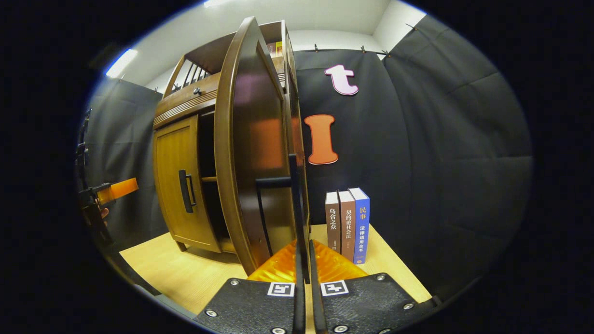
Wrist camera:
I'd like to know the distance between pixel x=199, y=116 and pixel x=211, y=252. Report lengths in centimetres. Roughly 64.3cm in a straight line.
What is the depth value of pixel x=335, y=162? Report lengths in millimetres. 840mm or so.
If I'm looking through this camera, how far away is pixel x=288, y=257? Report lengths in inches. That's 4.1in.
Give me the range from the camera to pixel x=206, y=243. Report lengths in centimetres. 42.1cm.
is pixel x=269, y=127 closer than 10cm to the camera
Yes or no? No
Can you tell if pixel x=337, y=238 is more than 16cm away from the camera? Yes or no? Yes
